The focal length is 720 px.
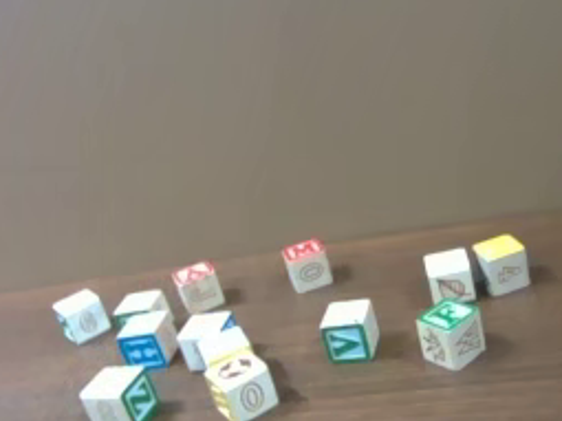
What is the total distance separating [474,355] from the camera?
42.6 centimetres

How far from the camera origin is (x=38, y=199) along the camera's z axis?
0.712 meters

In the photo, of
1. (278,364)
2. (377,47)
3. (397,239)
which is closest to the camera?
(278,364)

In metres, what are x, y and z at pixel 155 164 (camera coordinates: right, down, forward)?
(-0.107, -0.040, 0.667)

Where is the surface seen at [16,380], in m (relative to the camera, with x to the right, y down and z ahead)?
(-0.195, 0.129, 0.575)

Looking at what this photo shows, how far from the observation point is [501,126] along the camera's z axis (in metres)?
0.574

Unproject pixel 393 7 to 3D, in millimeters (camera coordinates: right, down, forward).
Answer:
(89, -158, 558)

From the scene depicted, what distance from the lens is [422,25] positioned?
1.829 ft

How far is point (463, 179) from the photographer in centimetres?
60.2

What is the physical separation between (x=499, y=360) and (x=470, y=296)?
7.5 cm

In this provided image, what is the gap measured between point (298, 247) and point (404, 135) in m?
0.130

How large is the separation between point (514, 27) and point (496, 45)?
1.9 centimetres

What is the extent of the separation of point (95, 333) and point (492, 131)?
1.192ft

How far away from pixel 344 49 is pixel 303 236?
0.176 metres

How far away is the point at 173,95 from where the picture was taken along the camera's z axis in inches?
24.98

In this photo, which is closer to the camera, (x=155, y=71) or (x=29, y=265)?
(x=155, y=71)

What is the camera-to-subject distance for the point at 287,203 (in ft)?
2.138

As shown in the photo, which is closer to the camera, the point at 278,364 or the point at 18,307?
the point at 278,364

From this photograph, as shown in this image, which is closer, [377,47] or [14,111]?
[377,47]

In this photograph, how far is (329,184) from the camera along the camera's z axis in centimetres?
63.5

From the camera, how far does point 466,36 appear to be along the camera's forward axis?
552 mm

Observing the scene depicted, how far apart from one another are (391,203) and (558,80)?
17.7 cm

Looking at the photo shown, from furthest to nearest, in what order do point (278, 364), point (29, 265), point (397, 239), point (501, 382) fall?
point (29, 265) > point (397, 239) > point (278, 364) > point (501, 382)
